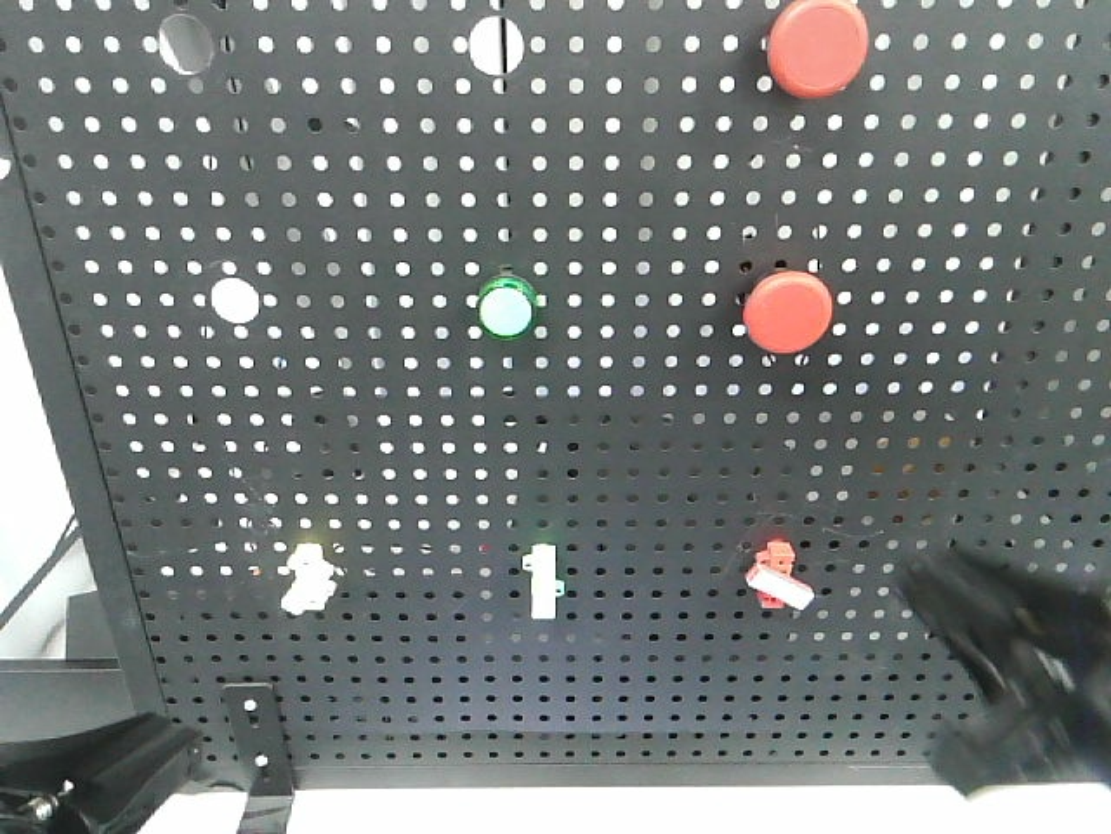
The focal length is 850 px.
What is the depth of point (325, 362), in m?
0.411
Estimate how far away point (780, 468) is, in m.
0.441
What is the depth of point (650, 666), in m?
0.500
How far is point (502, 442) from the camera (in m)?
0.434
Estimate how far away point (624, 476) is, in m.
0.443
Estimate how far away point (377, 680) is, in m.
0.509
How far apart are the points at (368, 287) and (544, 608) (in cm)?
19.3
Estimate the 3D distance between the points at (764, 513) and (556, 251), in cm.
17.9
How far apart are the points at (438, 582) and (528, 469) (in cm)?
8.8
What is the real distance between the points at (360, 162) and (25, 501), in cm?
124.0
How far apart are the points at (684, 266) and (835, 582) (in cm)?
20.8
